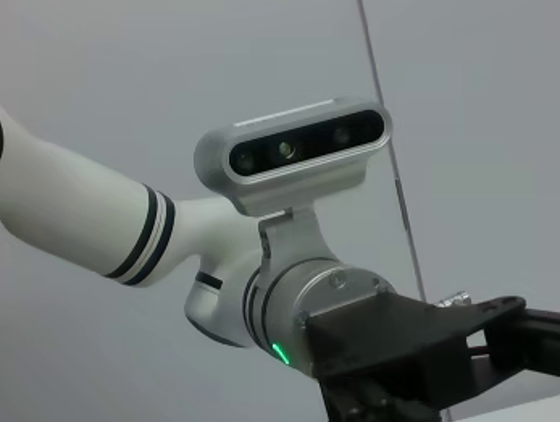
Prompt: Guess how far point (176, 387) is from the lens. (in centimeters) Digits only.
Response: 89.0

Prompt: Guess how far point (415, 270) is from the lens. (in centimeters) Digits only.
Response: 88.5

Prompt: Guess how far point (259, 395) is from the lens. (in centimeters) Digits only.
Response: 89.0

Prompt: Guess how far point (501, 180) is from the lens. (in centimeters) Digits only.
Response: 87.7

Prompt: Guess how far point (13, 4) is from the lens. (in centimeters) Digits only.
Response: 84.7

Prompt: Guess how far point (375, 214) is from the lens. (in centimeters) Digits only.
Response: 88.1

